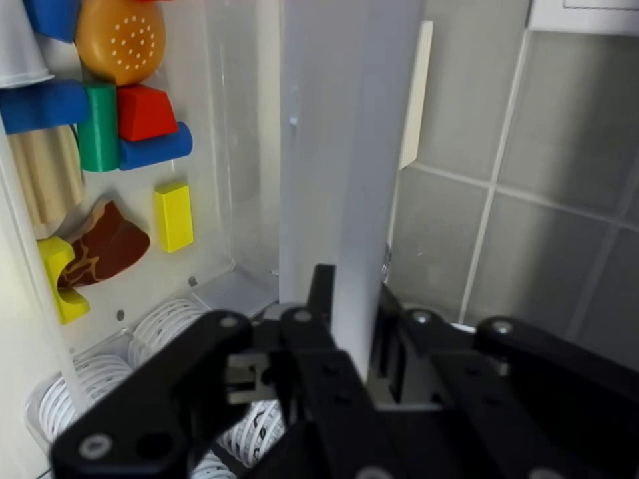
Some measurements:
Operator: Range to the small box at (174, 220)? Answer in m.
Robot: Maybe 0.441 m.
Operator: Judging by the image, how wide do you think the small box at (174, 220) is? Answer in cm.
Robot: 3.3 cm, roughly.
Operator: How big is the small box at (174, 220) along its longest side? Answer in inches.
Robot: About 2.5 in, I think.
